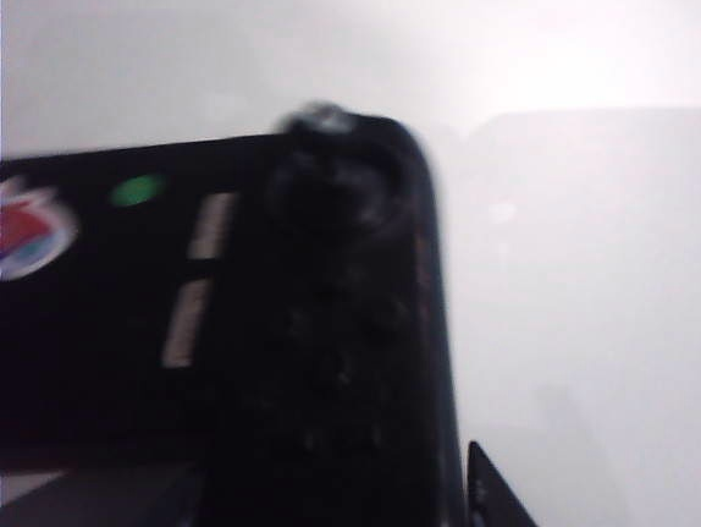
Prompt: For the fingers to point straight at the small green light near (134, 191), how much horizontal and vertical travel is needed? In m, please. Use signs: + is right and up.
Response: [-0.052, 0.023]

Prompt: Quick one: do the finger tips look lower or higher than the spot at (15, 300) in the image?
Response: lower

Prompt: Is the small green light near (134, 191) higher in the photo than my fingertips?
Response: yes

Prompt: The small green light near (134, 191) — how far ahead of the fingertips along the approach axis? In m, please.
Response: 0.049

